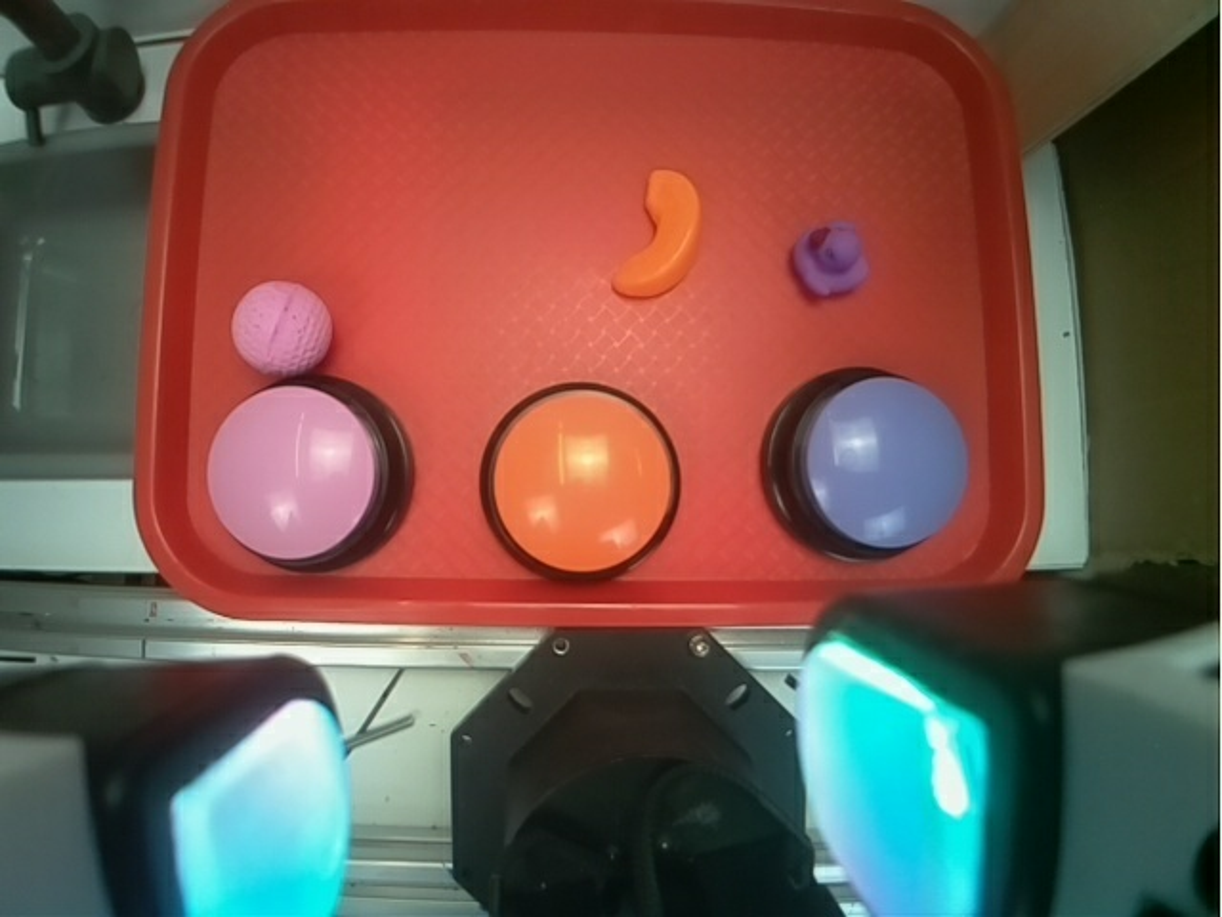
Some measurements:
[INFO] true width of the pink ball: 0.039 m.
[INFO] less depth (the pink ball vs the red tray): The pink ball.
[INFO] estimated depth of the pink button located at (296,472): 0.247 m.
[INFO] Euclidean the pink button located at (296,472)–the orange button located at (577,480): 0.111 m.
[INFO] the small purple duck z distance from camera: 0.272 m.
